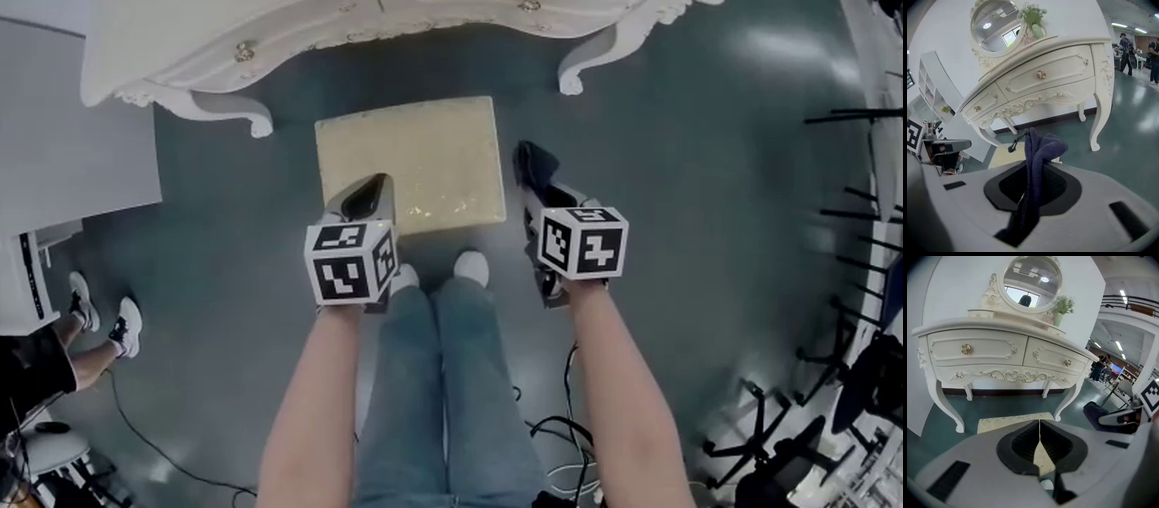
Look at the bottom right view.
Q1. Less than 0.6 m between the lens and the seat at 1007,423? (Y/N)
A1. Y

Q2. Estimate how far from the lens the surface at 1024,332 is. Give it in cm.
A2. 22.2 cm, roughly.

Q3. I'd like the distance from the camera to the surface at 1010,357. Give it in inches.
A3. 10.7 in, roughly.

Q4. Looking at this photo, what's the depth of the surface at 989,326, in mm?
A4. Roughly 172 mm from the viewpoint.

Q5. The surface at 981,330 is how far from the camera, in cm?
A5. Roughly 17.8 cm.

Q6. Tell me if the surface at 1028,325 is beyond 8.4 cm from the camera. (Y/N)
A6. Y

